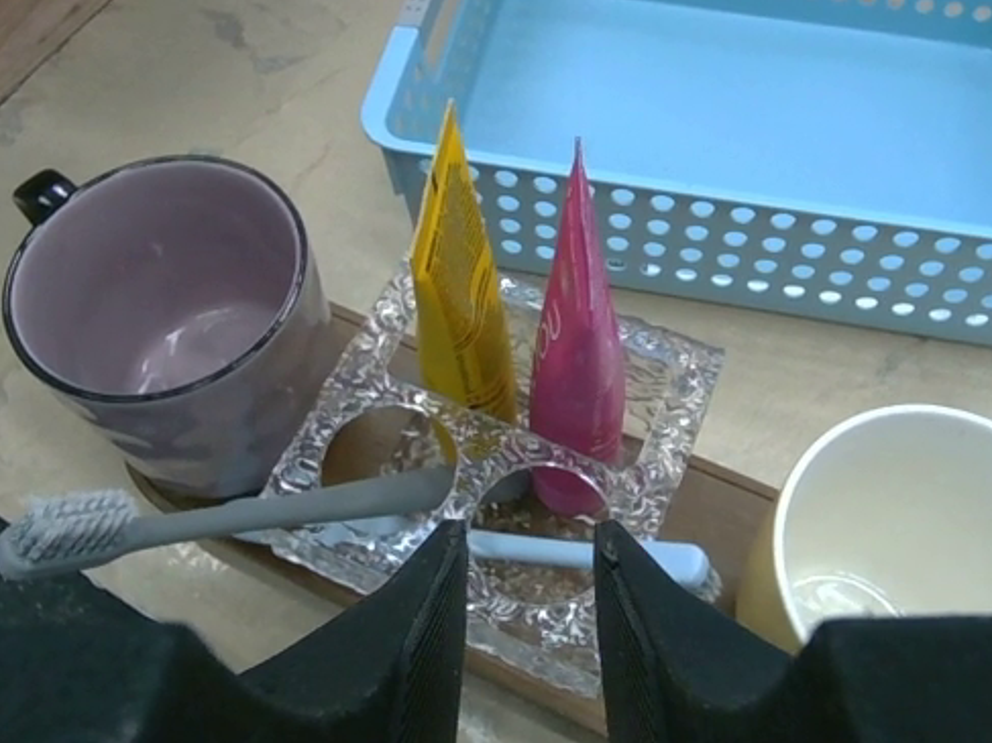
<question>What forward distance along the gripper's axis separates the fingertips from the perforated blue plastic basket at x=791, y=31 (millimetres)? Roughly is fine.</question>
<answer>approx. 371 mm</answer>
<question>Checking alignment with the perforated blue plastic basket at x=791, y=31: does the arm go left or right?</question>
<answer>right</answer>
